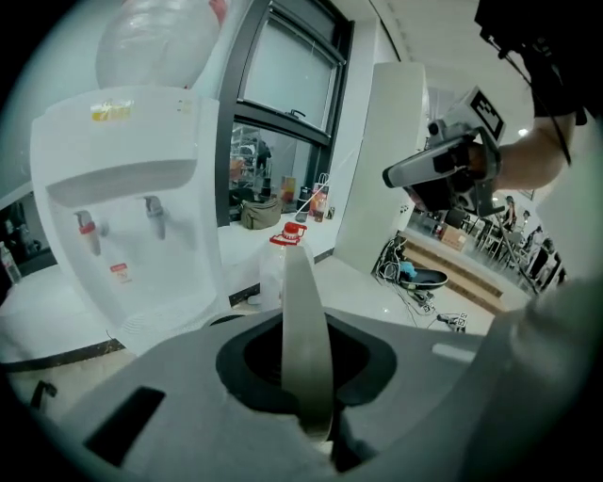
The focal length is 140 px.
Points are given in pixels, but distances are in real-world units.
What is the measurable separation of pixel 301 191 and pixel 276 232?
334mm

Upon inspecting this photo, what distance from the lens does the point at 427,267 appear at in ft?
4.292

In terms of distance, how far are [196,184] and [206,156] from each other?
46 millimetres

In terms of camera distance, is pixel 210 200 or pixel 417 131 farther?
pixel 417 131

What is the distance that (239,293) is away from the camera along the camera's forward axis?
74.4 centimetres

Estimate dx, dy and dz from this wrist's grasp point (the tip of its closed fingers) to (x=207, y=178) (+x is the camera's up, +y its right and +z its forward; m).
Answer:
(0.146, -0.155, 0.079)

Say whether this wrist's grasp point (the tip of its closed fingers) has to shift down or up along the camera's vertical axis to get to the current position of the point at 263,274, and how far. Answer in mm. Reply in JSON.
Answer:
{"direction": "down", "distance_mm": 111}

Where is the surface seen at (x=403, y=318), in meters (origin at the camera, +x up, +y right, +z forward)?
(-0.579, 0.724, 0.798)

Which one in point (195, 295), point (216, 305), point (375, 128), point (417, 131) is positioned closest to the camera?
point (195, 295)

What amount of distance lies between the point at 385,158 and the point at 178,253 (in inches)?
49.64

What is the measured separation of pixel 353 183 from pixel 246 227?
0.925 meters

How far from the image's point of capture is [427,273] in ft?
3.603

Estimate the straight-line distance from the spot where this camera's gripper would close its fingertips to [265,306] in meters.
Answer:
0.727

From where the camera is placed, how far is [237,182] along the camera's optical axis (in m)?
0.985

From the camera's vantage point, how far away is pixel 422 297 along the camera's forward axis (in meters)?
0.906

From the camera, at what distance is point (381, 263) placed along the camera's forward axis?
1.166 m

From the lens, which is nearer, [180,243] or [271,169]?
[180,243]

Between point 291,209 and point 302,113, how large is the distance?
78.0 centimetres

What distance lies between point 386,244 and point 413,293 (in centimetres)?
50.6

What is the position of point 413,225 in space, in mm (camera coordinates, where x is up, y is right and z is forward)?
(225, 2087, 2256)

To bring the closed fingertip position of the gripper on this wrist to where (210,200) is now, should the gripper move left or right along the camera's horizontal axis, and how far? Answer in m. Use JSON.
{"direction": "left", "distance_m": 0.158}

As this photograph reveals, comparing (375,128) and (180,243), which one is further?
(375,128)

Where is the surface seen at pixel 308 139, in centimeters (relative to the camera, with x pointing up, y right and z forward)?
(82.0, 5.7, 105.0)

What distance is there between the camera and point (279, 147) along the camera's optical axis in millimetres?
1054

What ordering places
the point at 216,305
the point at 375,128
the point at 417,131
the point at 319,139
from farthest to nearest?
the point at 319,139 → the point at 375,128 → the point at 417,131 → the point at 216,305

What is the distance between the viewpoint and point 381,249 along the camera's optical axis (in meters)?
1.100

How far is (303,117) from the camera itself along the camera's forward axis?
2.892 feet
